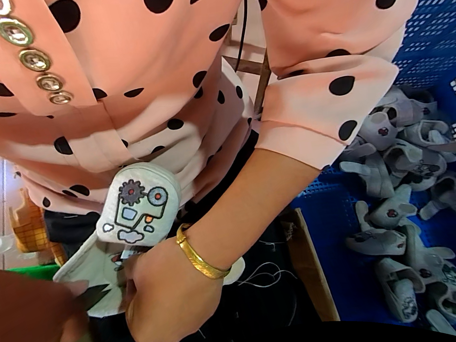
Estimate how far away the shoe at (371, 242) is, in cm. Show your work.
Opposite edges: (345, 242), (405, 242)
Real size parallel to the image plane ~ 16.2 cm
Apparent size = 405 - 345 = 60 px
Focal length ~ 210 px
Distance from the camera = focal length * real size / apparent size = 210 * 16.2 / 60 = 56.7 cm
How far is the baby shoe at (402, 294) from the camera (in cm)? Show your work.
Opposite edges: (388, 257), (412, 322)
Real size parallel to the image plane ~ 17.9 cm
Apparent size = sqrt((412 - 388)**2 + (322 - 257)**2) = 69 px
Distance from the camera = focal length * real size / apparent size = 210 * 17.9 / 69 = 54.5 cm
